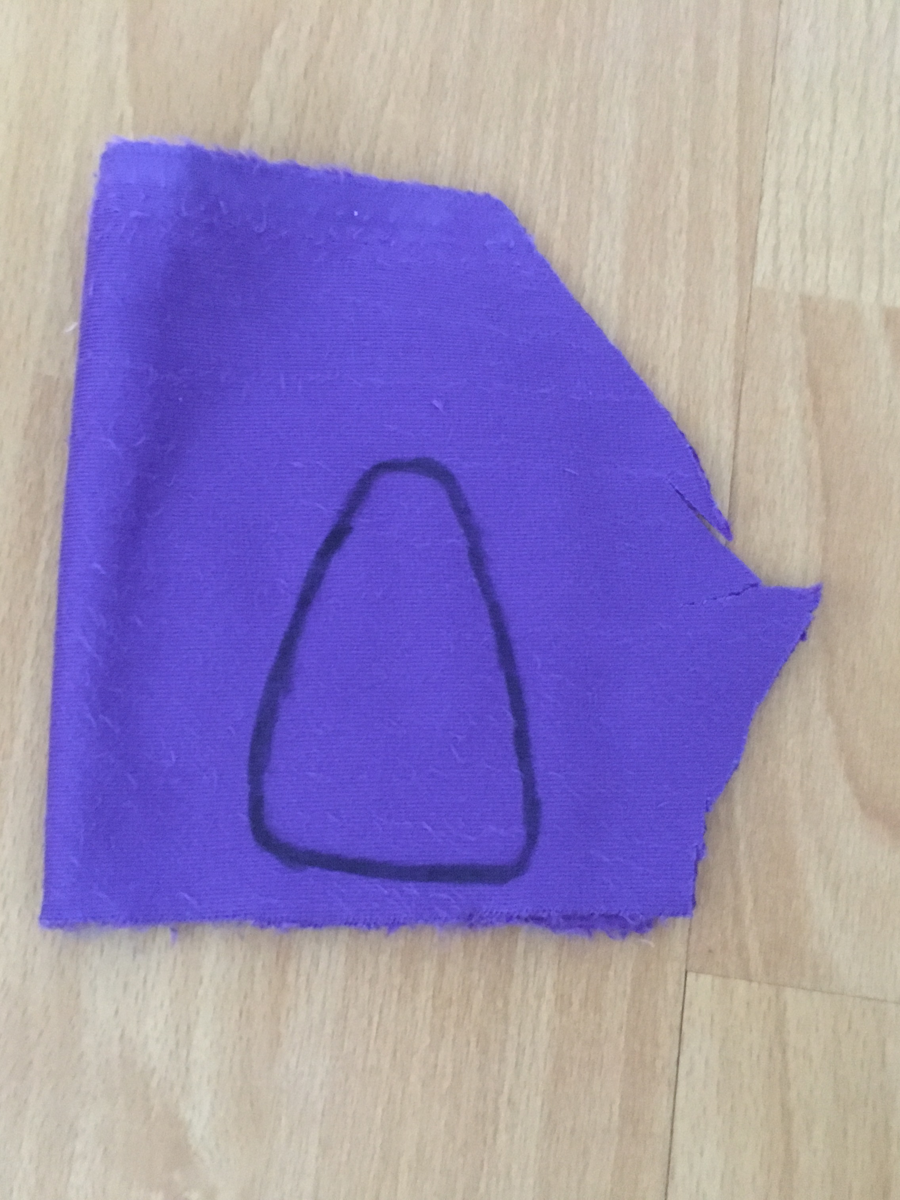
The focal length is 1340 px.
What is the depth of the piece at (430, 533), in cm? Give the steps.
Edges: (430, 186), (430, 925)
Real span: about 13.4 cm
Apparent span = 925 - 186 = 739 px
Depth = focal length * real span / apparent span = 1340 * 13.4 / 739 = 24.3 cm
